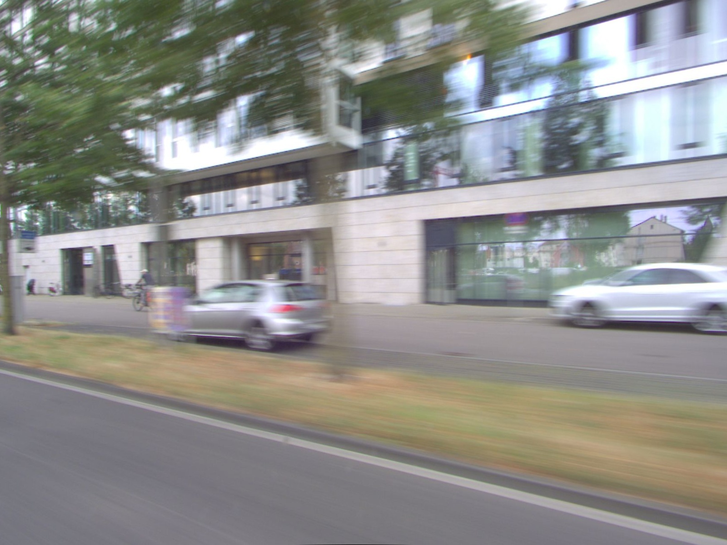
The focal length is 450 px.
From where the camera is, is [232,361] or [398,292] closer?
[232,361]

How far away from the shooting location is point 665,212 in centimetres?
1541

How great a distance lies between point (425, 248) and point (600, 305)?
857 centimetres

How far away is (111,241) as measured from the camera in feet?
105

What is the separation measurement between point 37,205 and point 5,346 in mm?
7916

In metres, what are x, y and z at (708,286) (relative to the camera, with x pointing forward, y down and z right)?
(10.52, 0.31, 7.96)

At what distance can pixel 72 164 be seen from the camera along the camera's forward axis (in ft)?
36.0

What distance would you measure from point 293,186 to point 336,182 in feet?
64.9

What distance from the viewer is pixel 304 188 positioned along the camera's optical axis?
22.9 metres

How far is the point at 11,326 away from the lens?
11.1 meters

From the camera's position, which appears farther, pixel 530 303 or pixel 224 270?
pixel 224 270

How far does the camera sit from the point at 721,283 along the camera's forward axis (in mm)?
10448

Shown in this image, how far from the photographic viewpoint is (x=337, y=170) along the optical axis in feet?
19.6

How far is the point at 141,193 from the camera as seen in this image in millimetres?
10747

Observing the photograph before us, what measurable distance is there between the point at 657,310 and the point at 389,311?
8.69 m

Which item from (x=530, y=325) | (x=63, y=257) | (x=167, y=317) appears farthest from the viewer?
(x=63, y=257)

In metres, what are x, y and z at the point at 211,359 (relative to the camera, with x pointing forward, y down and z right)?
(7.66, 1.44, -2.64)

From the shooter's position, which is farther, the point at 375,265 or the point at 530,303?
the point at 375,265

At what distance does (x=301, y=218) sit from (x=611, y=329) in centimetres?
1517

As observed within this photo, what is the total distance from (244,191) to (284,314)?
20290mm

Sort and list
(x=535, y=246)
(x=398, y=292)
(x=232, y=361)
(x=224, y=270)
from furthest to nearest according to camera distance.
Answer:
(x=224, y=270) → (x=398, y=292) → (x=535, y=246) → (x=232, y=361)

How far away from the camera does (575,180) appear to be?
1626cm

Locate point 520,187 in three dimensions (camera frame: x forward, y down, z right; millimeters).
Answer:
(17233, -3119, 5963)
